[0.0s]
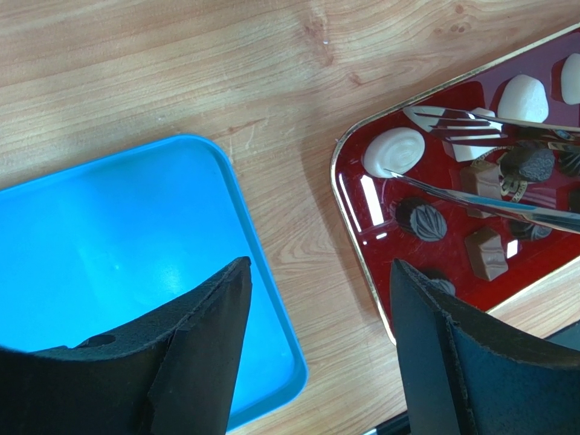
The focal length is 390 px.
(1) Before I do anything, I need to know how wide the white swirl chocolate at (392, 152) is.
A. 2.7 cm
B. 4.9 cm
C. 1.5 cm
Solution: A.
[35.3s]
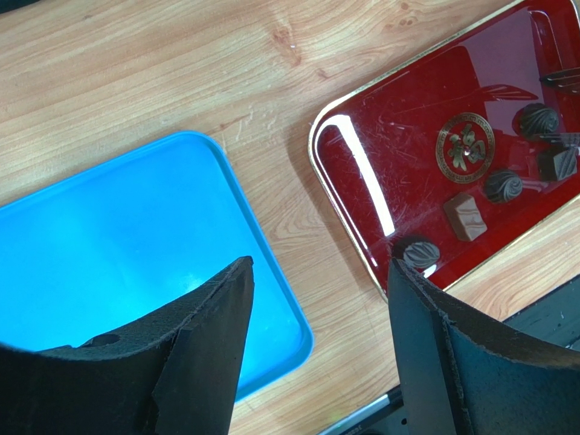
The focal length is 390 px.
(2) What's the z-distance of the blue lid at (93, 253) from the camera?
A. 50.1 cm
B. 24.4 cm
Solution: B.
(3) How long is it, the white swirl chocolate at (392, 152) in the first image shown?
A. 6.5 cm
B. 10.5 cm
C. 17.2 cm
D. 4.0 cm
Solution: D.
